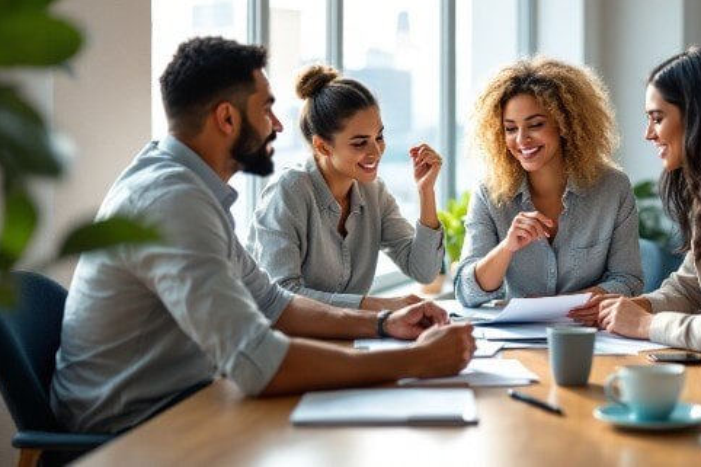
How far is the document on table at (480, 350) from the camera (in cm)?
224.8
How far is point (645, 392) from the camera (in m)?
1.580
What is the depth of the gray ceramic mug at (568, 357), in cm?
188.8
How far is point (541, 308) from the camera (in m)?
2.492
